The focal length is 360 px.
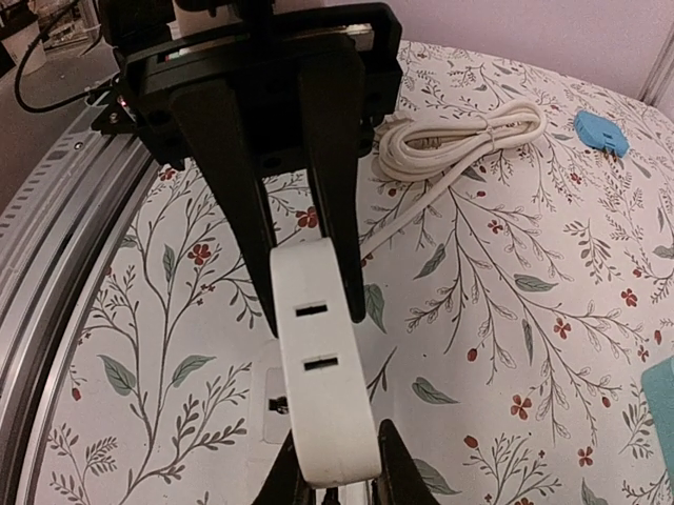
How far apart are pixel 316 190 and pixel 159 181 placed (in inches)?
8.50

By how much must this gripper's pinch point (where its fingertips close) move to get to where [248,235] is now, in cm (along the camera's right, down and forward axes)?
(-2.6, -5.7, 0.4)

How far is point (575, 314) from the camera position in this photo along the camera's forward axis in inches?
7.95

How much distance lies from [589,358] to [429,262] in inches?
4.94

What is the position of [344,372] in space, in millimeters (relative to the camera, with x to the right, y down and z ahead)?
(1, 25, 70)

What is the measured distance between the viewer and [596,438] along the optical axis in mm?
153

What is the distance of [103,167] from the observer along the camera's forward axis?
0.894ft

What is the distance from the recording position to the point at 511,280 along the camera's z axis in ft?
0.711

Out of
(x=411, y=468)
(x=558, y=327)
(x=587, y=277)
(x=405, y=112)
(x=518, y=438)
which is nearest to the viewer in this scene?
(x=411, y=468)

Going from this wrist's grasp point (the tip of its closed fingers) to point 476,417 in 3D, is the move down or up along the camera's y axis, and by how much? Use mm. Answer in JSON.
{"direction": "down", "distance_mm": 35}

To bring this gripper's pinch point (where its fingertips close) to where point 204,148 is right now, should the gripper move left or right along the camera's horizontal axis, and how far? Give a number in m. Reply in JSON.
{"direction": "left", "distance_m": 0.039}

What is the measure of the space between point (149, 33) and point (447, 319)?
38.2 centimetres

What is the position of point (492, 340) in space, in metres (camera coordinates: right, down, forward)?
(0.090, 0.052, 0.193)

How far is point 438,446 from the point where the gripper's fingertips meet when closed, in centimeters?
9.4

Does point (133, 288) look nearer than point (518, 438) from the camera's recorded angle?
No

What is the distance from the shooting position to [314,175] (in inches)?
3.95

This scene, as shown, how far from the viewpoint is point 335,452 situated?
0.207 ft

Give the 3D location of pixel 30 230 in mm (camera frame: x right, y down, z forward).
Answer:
(-264, -17, 228)

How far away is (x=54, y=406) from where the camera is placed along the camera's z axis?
0.506 ft

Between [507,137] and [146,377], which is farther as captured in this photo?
[507,137]

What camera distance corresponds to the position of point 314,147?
9.8 centimetres

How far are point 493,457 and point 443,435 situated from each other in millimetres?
31

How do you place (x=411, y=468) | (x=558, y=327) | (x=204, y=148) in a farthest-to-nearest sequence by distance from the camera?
(x=558, y=327), (x=204, y=148), (x=411, y=468)

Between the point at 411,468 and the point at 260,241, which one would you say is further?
the point at 260,241

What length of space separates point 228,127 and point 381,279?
14.3cm

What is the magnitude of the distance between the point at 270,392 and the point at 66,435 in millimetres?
128

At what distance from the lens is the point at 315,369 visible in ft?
0.231
